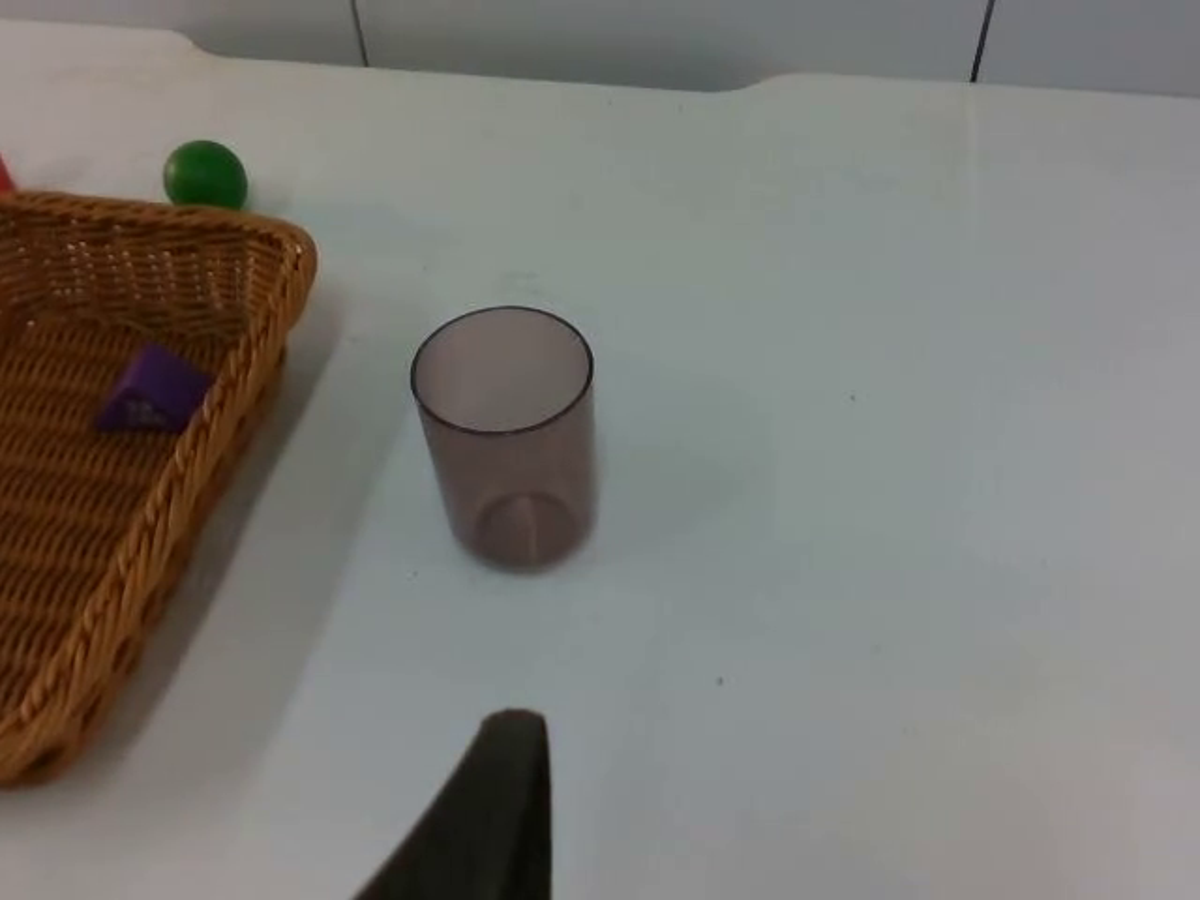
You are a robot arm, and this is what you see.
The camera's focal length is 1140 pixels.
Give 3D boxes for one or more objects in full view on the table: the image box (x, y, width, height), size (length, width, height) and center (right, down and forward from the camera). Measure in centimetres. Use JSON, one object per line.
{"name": "translucent brown cup", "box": [411, 306, 185, 262], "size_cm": [7.0, 6.7, 9.9], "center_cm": [-3.4, 0.3, 46.0]}

